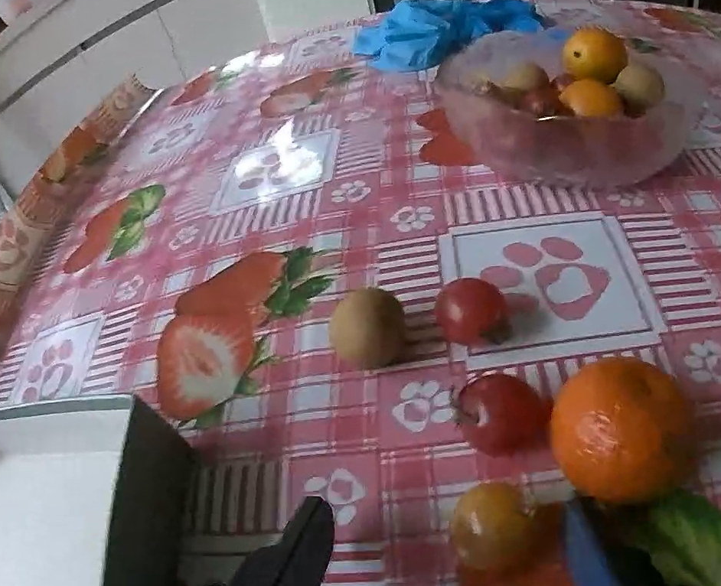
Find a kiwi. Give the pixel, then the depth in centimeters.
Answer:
(365, 327), 14.7 centimeters

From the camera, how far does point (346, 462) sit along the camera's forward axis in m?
0.139

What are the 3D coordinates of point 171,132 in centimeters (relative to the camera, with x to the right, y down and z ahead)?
(-17.8, -15.3, 39.8)

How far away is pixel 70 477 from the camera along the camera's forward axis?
0.164 m

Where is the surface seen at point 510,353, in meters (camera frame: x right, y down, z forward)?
(0.049, 0.019, 0.149)

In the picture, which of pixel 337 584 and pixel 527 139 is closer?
pixel 337 584

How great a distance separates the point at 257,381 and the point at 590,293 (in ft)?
0.415

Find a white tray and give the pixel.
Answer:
(19,509)

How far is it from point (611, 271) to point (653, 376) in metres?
0.071

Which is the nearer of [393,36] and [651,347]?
[651,347]

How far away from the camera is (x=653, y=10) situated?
15.35 inches

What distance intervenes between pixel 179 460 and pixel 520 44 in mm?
261

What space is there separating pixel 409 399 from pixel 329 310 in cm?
5.3

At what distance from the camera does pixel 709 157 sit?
0.196 m

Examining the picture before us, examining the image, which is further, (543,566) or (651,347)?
(651,347)

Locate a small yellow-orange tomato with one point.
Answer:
(494,526)

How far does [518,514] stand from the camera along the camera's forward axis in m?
0.099

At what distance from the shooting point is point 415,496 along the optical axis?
125 mm

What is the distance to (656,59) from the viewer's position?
19.4 centimetres

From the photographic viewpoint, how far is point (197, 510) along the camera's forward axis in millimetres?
142
